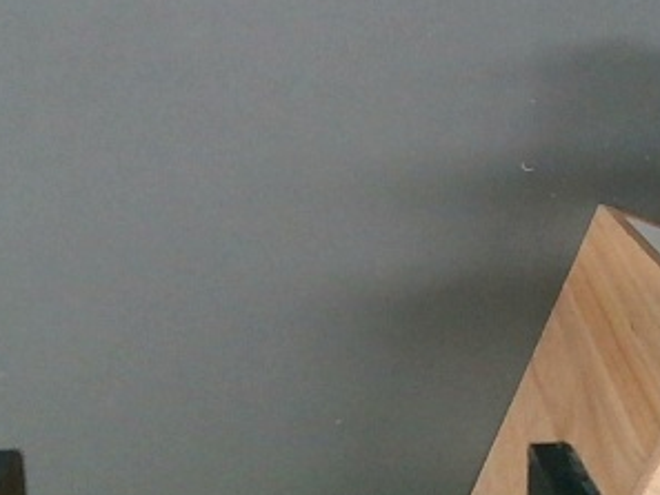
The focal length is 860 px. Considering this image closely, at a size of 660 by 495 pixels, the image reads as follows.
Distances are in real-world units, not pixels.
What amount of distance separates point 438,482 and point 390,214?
0.694 ft

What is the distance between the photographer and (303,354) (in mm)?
621

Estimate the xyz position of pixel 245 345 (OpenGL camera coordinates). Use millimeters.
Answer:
(-60, -68, -621)

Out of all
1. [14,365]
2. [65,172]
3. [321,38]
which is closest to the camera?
[321,38]

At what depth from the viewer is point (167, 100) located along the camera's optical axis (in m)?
0.564

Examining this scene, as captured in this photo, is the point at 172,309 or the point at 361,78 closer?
the point at 361,78

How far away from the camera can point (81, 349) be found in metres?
0.628

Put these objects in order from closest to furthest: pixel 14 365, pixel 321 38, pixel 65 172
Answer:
pixel 321 38 → pixel 65 172 → pixel 14 365

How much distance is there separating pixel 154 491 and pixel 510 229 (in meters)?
0.331

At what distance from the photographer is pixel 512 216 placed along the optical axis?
0.580 meters

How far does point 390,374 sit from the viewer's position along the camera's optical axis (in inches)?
24.53

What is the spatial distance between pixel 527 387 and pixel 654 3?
0.268 m

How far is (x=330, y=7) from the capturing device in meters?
0.539

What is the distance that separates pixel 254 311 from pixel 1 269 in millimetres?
181

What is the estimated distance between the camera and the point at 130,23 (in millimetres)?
547

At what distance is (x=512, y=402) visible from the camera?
623 millimetres

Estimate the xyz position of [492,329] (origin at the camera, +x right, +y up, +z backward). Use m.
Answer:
(0.113, -0.057, -0.608)

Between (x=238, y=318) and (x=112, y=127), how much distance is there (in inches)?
6.26

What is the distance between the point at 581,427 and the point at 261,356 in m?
0.232

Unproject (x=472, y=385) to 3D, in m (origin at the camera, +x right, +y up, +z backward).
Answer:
(0.101, -0.097, -0.623)

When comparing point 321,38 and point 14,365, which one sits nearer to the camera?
point 321,38

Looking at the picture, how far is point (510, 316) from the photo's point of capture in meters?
0.604
